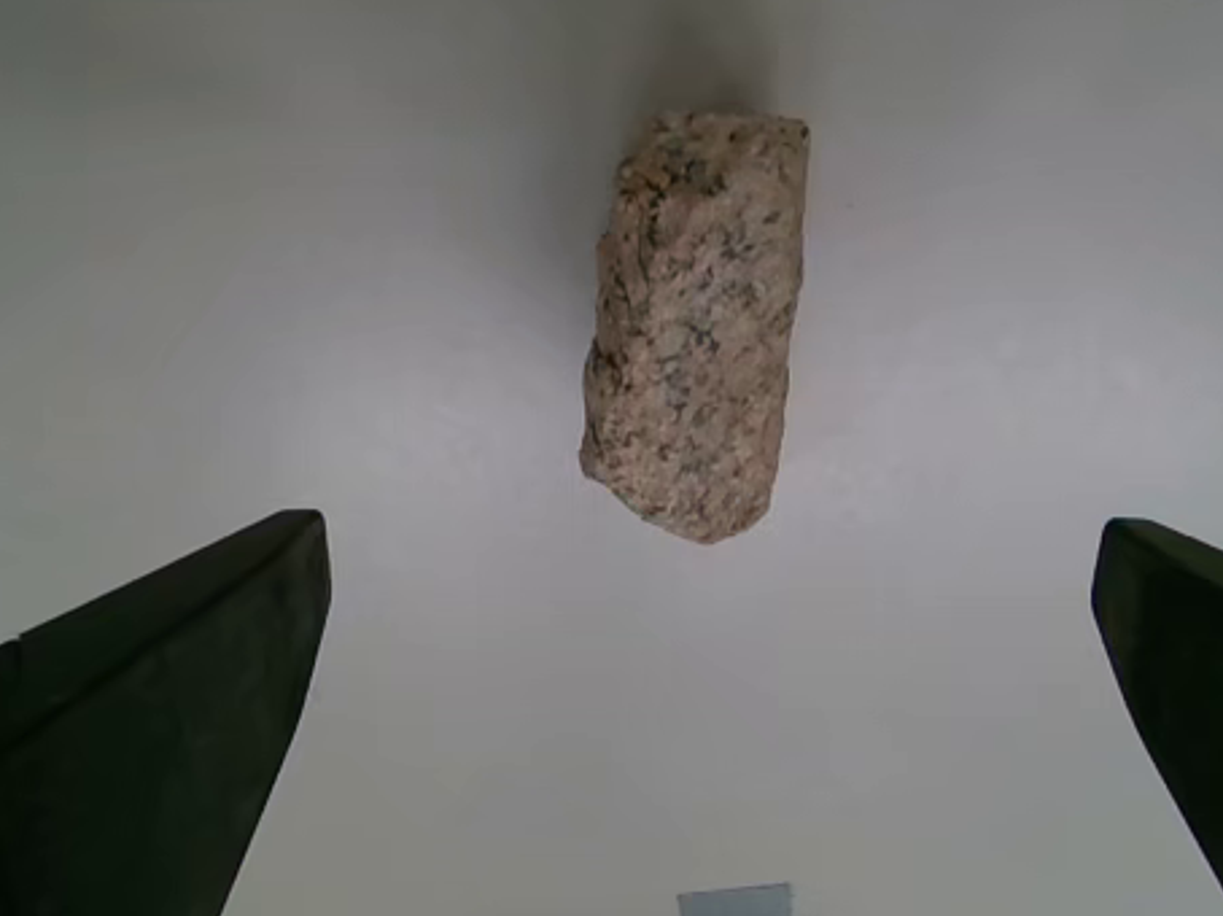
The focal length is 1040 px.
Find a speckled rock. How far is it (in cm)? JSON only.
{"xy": [699, 254], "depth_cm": 11.8}
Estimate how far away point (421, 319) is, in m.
0.16
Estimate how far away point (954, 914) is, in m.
0.22
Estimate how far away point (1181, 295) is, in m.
0.16
